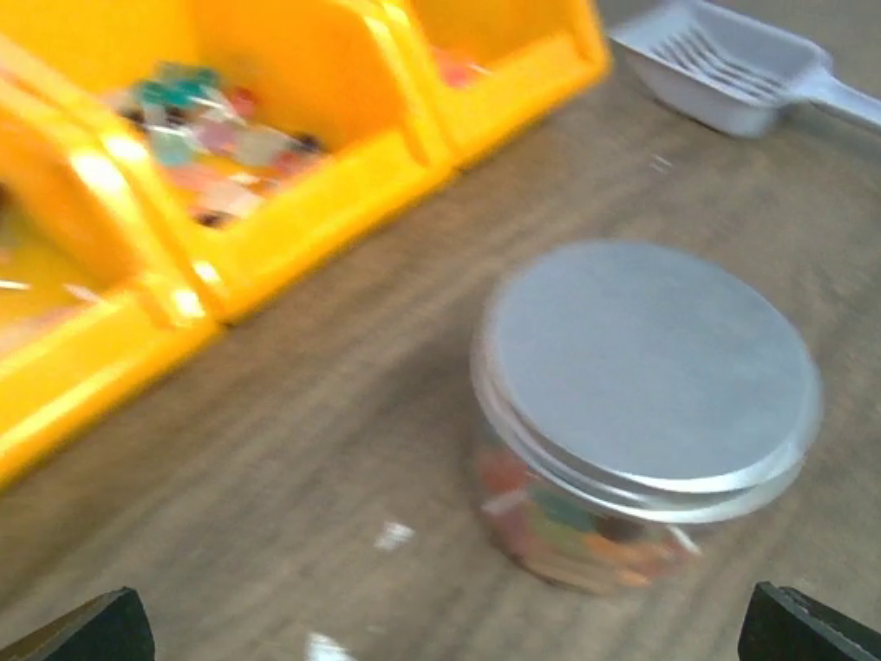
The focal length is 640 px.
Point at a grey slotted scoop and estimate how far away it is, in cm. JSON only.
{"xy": [727, 69], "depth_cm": 37.9}
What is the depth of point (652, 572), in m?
0.184
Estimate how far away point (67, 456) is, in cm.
21.3
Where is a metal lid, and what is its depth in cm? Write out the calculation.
Position in the image: (644, 370)
Opposite edges: (477, 351), (817, 381)
Size in the image = sqrt((817 - 477)^2 + (381 - 351)^2) = 341 px
Real size ≈ 8.3 cm
Distance = focal length * real size / size in the image = 640 * 8.3 / 341 = 15.6 cm
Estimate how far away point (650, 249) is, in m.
0.178
